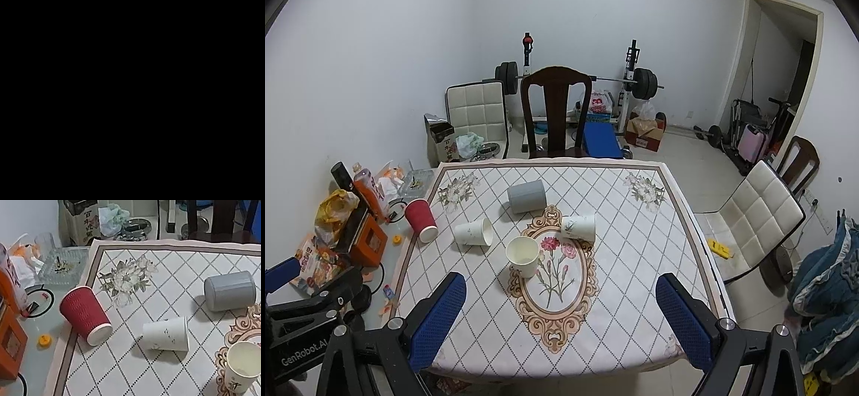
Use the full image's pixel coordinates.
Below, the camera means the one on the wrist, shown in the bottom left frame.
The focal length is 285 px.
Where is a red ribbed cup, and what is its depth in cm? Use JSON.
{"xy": [85, 315], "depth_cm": 56.9}
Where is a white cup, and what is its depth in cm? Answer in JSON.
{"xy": [166, 333], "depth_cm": 54.3}
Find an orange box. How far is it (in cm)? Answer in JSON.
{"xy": [4, 348], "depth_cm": 51.7}
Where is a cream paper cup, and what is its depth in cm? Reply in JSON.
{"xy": [244, 372], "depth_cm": 46.5}
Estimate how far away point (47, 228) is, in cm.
105.6
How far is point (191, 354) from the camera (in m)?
0.58
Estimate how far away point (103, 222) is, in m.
1.26
